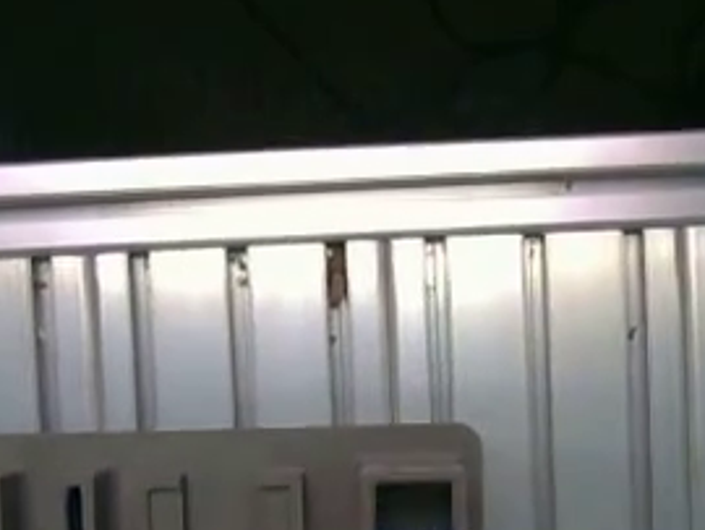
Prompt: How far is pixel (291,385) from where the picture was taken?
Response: 41.8 centimeters

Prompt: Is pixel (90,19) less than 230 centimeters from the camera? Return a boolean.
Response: true

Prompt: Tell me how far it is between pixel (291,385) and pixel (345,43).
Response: 92.8 centimeters

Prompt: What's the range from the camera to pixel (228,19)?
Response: 130.1 centimeters

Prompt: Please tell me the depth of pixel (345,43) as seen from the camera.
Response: 129.3 centimeters

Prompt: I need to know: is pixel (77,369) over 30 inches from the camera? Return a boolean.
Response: false

